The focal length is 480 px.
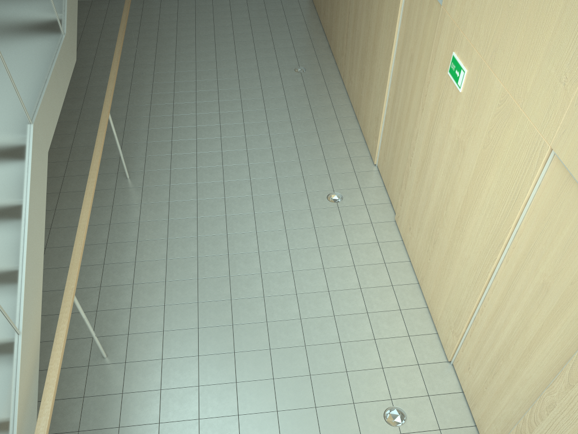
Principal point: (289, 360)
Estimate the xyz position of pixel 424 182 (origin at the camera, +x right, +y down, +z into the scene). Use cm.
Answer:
(125, -164, 441)

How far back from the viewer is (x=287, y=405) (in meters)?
4.01

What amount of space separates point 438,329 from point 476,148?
62.5 inches

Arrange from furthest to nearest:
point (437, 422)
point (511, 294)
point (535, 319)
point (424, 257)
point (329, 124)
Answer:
1. point (329, 124)
2. point (424, 257)
3. point (437, 422)
4. point (511, 294)
5. point (535, 319)

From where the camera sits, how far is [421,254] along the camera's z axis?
467cm

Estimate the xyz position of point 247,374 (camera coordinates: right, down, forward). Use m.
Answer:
(-0.36, 0.12, 4.19)

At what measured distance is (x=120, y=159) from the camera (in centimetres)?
608

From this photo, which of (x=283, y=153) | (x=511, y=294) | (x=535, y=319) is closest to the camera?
(x=535, y=319)

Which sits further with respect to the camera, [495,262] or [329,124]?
[329,124]

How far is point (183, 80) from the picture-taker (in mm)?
7272

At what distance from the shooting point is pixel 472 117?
3412mm

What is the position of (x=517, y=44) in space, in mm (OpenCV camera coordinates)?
(1337, -1842, 2801)

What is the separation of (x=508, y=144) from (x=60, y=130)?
5.92 meters

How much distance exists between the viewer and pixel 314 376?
13.7 ft

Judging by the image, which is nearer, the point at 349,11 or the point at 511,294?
the point at 511,294

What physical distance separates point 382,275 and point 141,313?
2423 millimetres

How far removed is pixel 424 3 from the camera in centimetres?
411

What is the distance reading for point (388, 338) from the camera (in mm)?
4425

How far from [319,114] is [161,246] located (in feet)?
10.6

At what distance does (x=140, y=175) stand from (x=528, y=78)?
14.9ft

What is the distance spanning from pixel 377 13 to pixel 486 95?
299cm

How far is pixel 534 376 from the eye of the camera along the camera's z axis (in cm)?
301

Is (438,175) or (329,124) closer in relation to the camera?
(438,175)
